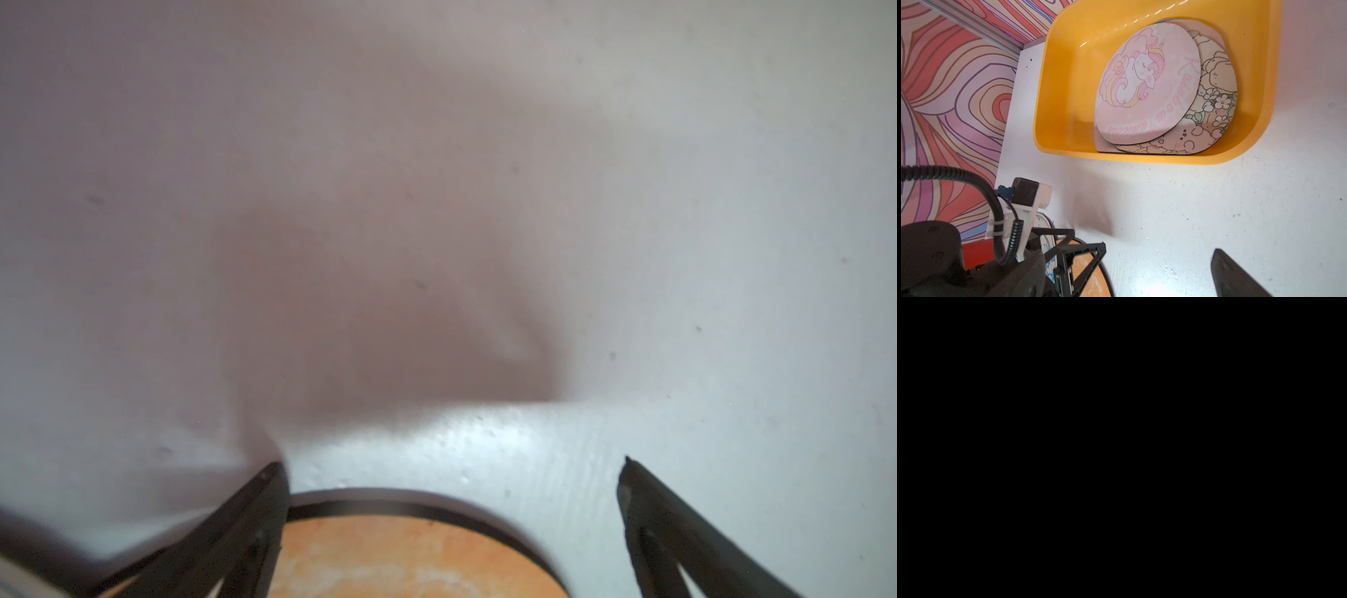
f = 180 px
offset to the pink coaster at <1145, 86>, gripper frame - 1.8 cm to the right, 5.3 cm up and 22.0 cm forward.
offset to the cream coaster at <1213, 86>, gripper frame - 9.8 cm to the right, 5.9 cm up and 17.4 cm forward.
